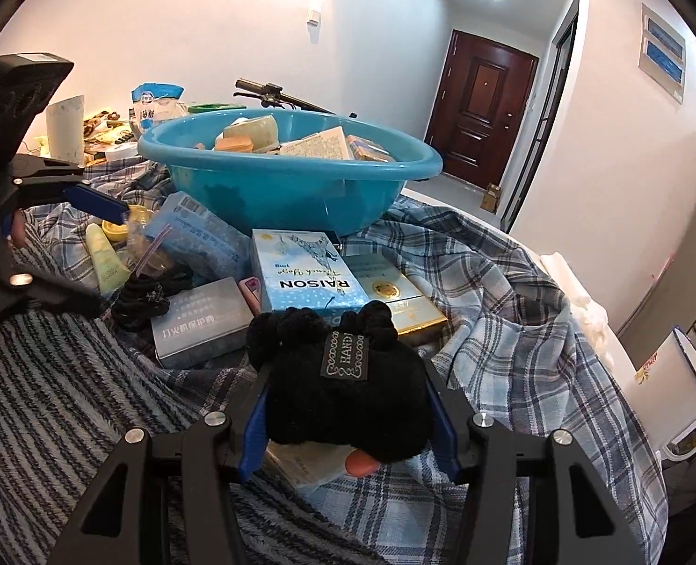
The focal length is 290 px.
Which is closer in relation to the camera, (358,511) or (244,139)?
(358,511)

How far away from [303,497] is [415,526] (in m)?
0.058

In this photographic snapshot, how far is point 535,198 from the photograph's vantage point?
1171 mm

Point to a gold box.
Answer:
[398,290]

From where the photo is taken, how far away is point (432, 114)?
3.355 m

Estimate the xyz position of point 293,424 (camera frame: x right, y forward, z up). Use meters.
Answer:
(-0.018, 0.088, -0.048)

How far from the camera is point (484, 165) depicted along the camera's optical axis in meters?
3.363

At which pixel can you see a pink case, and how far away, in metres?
(250, 286), 0.182 metres

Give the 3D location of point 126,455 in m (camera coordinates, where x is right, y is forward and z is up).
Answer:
(-0.061, 0.050, -0.047)

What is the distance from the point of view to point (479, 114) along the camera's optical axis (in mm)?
3045

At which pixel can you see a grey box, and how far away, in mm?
[197,324], 149 mm

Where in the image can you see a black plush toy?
(347, 398)

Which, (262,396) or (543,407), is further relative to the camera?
(543,407)

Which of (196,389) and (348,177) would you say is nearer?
(196,389)

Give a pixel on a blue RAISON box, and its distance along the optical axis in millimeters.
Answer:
(305,271), 165 millimeters

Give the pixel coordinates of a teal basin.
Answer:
[291, 182]

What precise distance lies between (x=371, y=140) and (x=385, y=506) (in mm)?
433

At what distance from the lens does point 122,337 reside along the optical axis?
0.454 feet

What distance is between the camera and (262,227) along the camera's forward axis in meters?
0.233

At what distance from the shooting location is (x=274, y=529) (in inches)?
2.83

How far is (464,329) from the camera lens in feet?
0.589

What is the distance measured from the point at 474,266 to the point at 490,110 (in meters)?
3.926

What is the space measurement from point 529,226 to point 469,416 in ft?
4.892
